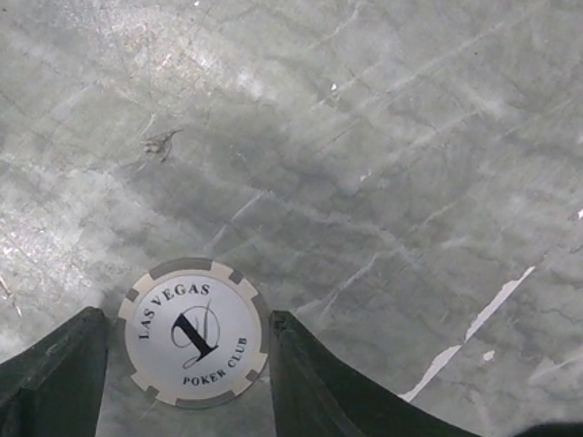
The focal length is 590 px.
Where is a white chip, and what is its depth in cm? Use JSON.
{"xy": [195, 312], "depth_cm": 15.1}
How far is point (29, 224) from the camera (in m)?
0.149
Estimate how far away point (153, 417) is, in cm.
15.8
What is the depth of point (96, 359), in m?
0.136
